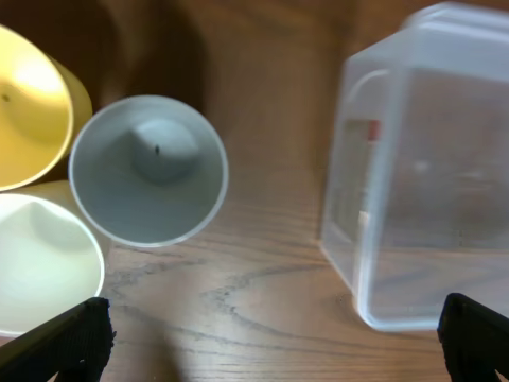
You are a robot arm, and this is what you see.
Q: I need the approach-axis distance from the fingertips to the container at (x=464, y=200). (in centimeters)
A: Approximately 22.1 cm.
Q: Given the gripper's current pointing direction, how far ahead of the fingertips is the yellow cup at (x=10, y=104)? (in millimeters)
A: It's 152 mm.
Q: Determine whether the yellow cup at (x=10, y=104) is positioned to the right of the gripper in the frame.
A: no
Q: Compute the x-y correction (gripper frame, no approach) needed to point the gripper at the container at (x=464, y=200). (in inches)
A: In gripper coordinates, pointing the fingers straight at the container at (x=464, y=200) calls for a shift of 7.4 in right and 3.1 in down.
